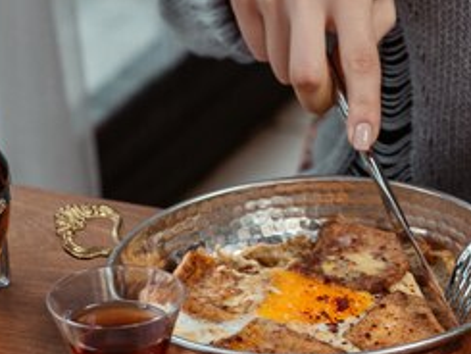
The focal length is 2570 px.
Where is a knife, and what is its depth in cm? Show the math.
Position in the image: (400, 226)
Edges: (331, 54), (448, 329)
Apparent size = √((448 − 331)² + (329 − 54)²) = 299 px
Physical size ≈ 15.4 cm
Depth = focal length × physical size ÷ apparent size = 2570 × 15.4 ÷ 299 = 132.4 cm
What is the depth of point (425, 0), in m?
1.447
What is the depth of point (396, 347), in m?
1.207
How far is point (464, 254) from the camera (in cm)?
131.4
